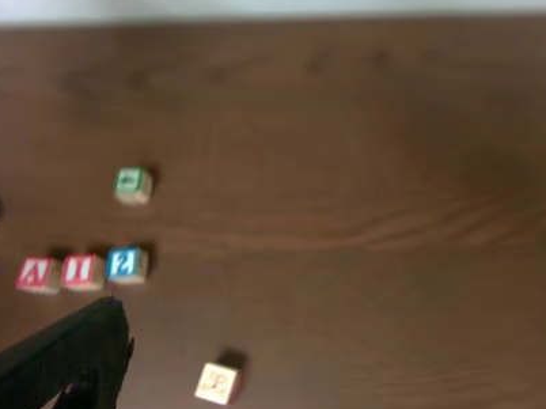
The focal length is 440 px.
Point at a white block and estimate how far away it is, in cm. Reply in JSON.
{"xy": [220, 377], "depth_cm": 41.3}
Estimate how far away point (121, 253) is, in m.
0.461
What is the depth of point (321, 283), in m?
0.481
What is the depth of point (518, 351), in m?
0.452
